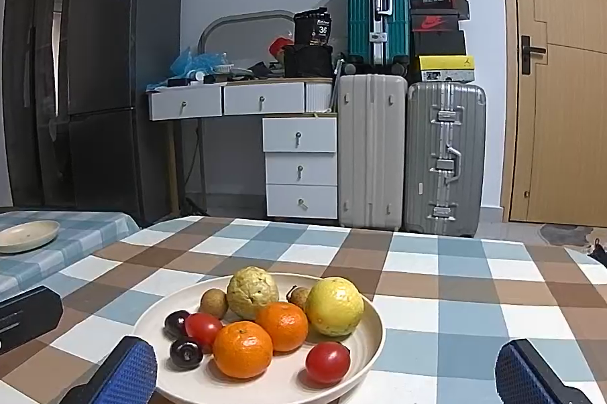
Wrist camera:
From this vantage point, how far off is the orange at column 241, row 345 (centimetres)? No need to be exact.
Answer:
31
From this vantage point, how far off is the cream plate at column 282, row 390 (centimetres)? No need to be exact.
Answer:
31
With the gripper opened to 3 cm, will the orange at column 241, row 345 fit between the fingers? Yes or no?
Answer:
no
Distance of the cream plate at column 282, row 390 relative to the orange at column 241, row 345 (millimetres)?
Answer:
49
